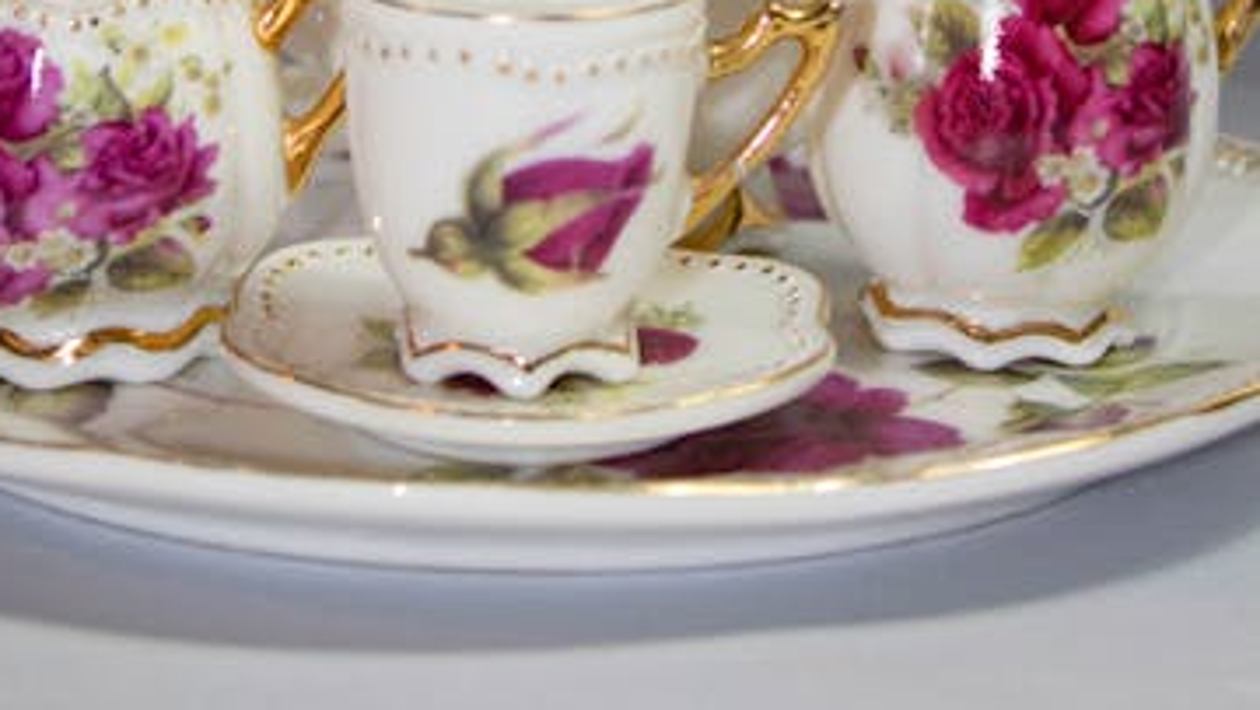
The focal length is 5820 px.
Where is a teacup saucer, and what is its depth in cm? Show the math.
Position in the image: (670, 393)
Endpoints: (222, 344), (831, 358)
Size in the image = sqrt((831 - 222)^2 + (358 - 344)^2) = 609 px
Actual size ≈ 6.6 cm
Depth = focal length * actual size / size in the image = 5820 * 6.6 / 609 = 63.1 cm
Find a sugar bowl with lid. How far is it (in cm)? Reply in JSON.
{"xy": [54, 92], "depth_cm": 63.3}
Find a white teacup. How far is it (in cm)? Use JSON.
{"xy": [540, 134], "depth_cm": 61.6}
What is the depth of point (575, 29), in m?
0.614
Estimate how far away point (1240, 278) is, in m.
0.685
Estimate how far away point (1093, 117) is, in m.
0.642
